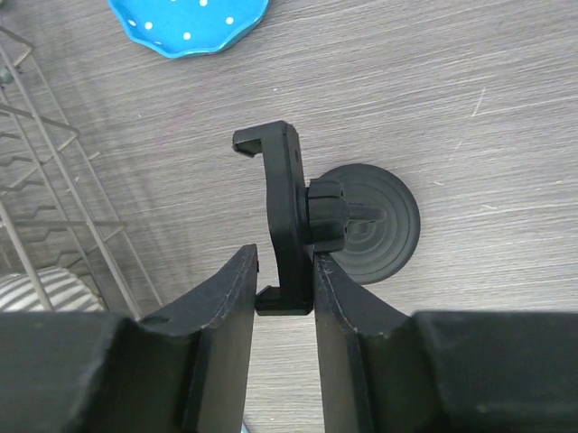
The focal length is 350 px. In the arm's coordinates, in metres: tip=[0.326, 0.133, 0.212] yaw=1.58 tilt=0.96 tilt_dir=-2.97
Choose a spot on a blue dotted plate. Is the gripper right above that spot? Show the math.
Blue dotted plate: pixel (175, 27)
Going straight down, the gripper lands at: (283, 258)
Offset right in the picture ≈ -0.163 m
Offset up in the picture ≈ 0.233 m
Picture right, in the arm's axes = (cos(yaw), sin(yaw)) = (cos(1.58), sin(1.58)) = (-0.009, 1.000)
Picture up, in the arm's axes = (-sin(yaw), cos(yaw)) = (-1.000, -0.009)
Move = offset right × picture right + offset up × picture up = -0.163 × (-0.009, 1.000) + 0.233 × (-1.000, -0.009) = (-0.232, -0.165) m
New position = tip + move = (0.326, 0.133) + (-0.232, -0.165) = (0.094, -0.032) m
Length of the move = √((-0.232)² + (-0.165)²) = 0.285 m
Lined up (within 0.02 m)? 0.285 ≥ 0.02, so no
